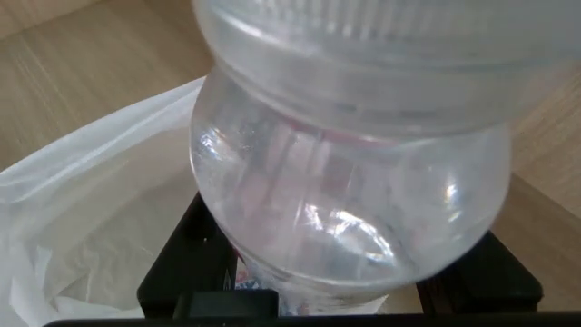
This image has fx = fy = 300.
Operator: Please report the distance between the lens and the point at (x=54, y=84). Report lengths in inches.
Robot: ~16.4 in.
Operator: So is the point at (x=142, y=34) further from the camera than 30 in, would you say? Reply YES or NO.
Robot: NO.
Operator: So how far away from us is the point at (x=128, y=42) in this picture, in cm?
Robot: ~46.4 cm.
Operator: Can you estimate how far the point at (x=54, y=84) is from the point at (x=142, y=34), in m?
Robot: ~0.147 m.
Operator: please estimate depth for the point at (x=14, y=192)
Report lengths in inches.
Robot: ~9.0 in.
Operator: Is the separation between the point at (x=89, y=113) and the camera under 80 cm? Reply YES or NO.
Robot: YES.
